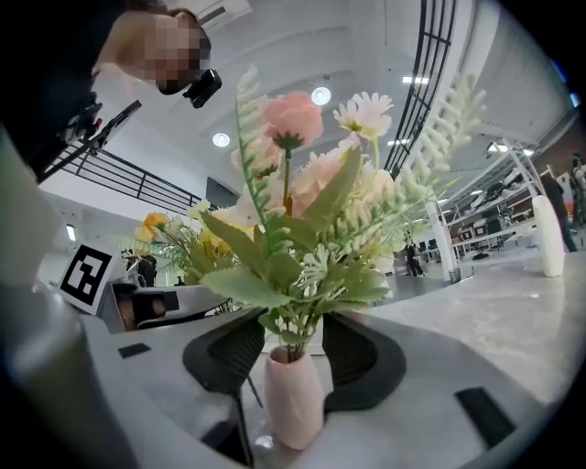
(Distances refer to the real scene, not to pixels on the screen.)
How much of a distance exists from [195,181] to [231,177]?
4.637 feet

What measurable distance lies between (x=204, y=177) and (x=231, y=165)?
3.693 ft

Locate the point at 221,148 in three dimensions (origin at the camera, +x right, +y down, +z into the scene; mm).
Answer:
(-2469, -3027, 3968)

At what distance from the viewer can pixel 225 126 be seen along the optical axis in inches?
132.52

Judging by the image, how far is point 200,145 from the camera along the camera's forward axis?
3386mm

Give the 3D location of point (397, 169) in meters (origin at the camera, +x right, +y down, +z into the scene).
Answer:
(2.992, -1.948, 3.174)

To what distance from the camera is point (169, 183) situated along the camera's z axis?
278.4cm

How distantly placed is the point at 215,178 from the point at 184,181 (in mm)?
1155

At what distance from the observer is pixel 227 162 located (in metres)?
4.339

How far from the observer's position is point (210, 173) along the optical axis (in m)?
3.950

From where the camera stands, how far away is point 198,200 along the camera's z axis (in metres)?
3.530

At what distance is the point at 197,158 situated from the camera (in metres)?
3.449

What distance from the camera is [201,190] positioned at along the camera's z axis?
3711 mm

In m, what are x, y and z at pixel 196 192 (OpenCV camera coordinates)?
(-2.866, -1.312, 3.518)

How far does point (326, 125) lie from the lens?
393.0 cm

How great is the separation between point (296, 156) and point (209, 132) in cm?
323.2
